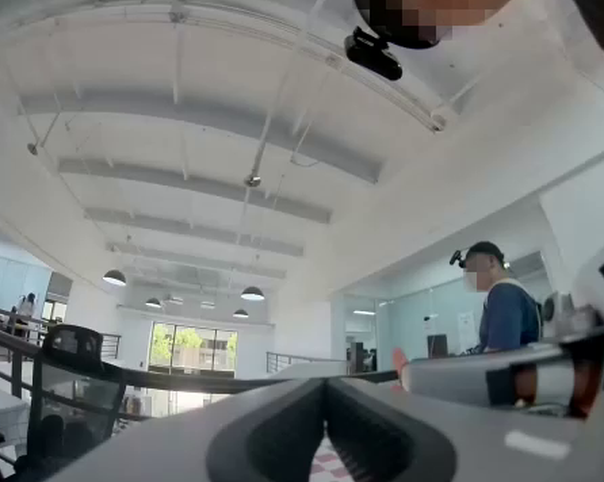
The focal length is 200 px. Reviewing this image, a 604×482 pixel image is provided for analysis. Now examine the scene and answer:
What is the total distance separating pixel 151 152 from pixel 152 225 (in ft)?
6.515

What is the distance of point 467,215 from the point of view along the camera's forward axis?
5.621 ft

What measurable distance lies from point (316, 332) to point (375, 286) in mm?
1709

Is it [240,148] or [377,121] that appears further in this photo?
[240,148]

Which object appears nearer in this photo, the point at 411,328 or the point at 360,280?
the point at 360,280

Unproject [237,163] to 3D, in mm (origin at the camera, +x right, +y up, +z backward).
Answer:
(-985, 1210, -3091)

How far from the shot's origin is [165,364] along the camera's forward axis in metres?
4.614

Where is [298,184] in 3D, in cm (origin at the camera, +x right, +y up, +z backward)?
(-6.2, 94.8, -345.8)

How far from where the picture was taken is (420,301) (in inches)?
146.25

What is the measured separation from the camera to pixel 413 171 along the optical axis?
2.478 metres

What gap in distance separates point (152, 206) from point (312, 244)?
3.596 meters

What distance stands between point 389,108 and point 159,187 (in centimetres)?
379.1

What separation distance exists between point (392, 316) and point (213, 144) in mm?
4804

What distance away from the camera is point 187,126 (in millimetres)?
2235

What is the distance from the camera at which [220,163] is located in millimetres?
3087

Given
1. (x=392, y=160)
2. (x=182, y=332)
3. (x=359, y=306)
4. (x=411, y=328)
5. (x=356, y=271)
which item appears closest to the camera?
(x=392, y=160)

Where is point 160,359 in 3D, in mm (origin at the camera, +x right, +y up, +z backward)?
(-4155, -3193, -4640)

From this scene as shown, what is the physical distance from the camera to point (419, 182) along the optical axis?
236.7cm

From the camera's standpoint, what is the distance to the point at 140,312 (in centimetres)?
516.2

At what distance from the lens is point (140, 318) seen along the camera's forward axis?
16.870 ft

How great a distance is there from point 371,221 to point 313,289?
203.9 cm

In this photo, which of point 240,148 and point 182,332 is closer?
point 240,148

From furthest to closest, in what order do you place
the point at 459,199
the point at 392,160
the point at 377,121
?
the point at 392,160, the point at 377,121, the point at 459,199
